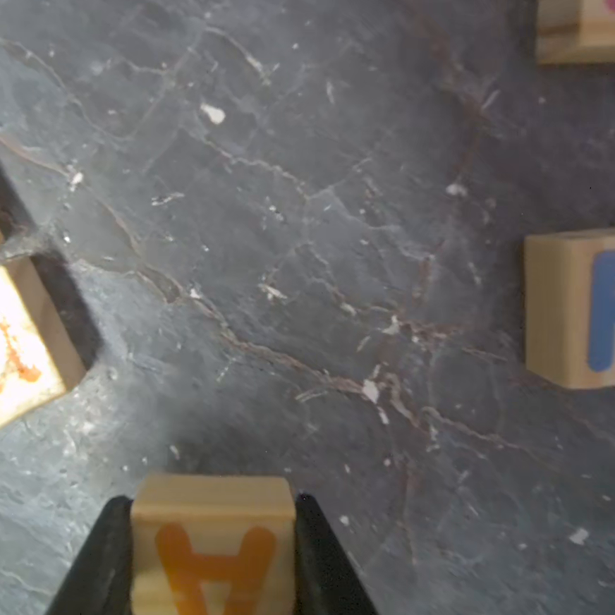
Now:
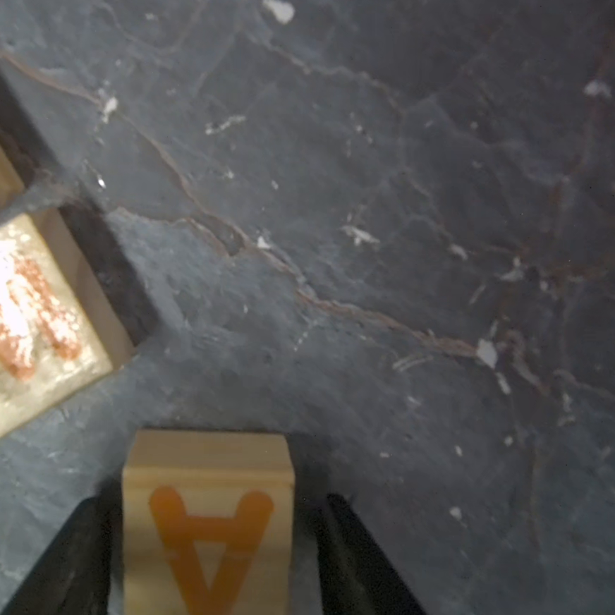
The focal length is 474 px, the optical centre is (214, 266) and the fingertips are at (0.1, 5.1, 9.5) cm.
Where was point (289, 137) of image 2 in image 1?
[218, 212]
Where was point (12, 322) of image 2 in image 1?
out of view
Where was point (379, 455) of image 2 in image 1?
[283, 470]
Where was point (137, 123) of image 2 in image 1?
[97, 194]
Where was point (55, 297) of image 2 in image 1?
[23, 332]
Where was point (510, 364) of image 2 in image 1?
[389, 401]
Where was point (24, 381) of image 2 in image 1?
out of view
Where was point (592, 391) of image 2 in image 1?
[453, 425]
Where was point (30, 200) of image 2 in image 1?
[8, 249]
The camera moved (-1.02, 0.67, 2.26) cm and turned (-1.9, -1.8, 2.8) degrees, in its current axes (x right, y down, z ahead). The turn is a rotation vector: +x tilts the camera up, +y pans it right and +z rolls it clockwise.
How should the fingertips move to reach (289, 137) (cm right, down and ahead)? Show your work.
Match in image 1: (218, 212)
Lens distortion: small
With the camera's turn undone = (218, 212) rotated by (1.9, 1.8, -2.8) degrees = (230, 195)
Parallax in x = 230 − 289 = -59 px
Pixels from centre = 230 − 214 = 16 px
Depth = (focal length × move right − pixels from centre × move ahead) / parallax = (474 × (-1.02) − 16 × 2.26) / (-59) = (-483.48 − 36.16) / (-59) = -519.64 / (-59) = 8.8 cm
Right of the camera ≈ 1.4 cm
Down from the camera ≈ -2.2 cm
From the fingertips = (right, down, depth) − fingertips = (1.4, -2.2, 8.8) − (0.1, 5.1, 9.5) = (1.3, -7.3, -0.7) cm
If I closed now, would that point be between the fingertips? no
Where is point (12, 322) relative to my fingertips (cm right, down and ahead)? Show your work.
Match in image 1: out of view, so can't triangulate
Estimated depth ≈ 7.9 cm
Right of the camera = (x − centre x) × depth / focal length = (12 − 214) × 7.9 / 474 = -3.4 cm
Down from the camera = (y − centre y) × depth / focal length = (322 − 266) × 7.9 / 474 = 0.9 cm
From the fingertips = (right, down, depth) − fingertips = (-3.4, 0.9, 7.9) − (0.1, 5.1, 9.5) = (-3.5, -4.2, -1.6) cm
If I closed now, would that point be between the fingertips? no
